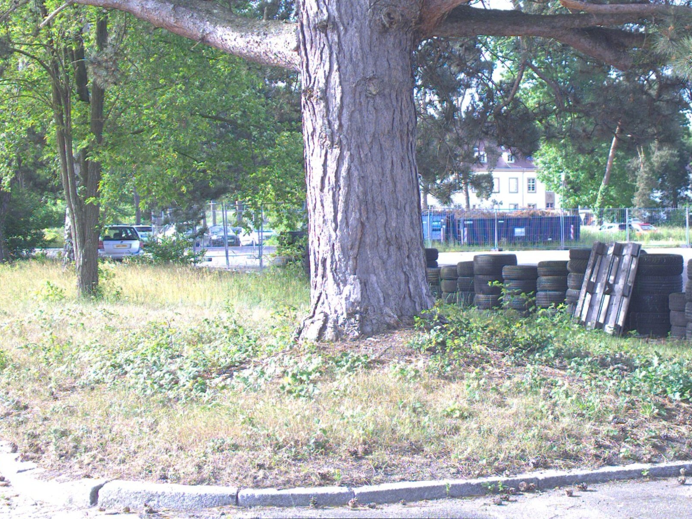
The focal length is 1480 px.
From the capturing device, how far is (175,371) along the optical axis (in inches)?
434

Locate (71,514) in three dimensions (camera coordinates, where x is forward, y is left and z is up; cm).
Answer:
(786, 146, -134)

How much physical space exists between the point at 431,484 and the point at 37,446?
2.78 metres

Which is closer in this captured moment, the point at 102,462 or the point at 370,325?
the point at 102,462

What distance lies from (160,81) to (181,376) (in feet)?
39.9

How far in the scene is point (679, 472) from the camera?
8414mm

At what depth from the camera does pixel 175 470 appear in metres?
8.09

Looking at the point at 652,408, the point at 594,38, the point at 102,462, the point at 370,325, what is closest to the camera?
the point at 102,462

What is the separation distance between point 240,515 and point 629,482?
223 cm

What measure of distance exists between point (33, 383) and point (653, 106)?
793 centimetres

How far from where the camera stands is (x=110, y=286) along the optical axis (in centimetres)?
2261

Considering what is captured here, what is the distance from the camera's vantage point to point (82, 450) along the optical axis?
880 centimetres

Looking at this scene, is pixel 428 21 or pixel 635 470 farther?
pixel 428 21

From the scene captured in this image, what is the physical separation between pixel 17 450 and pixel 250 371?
2354 millimetres

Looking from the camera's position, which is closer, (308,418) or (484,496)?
(484,496)

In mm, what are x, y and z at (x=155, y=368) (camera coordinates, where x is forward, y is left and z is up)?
(12519, 1613, -911)

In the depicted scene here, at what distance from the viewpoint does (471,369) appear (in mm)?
10286

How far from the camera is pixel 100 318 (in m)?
18.3

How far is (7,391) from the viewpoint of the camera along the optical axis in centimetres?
1239

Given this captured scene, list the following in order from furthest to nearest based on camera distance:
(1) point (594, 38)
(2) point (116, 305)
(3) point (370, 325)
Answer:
(2) point (116, 305) > (1) point (594, 38) > (3) point (370, 325)

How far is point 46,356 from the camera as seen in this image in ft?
45.2

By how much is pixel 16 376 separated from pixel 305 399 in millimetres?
4437

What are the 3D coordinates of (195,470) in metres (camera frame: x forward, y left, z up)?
(8.05, 0.81, -1.14)
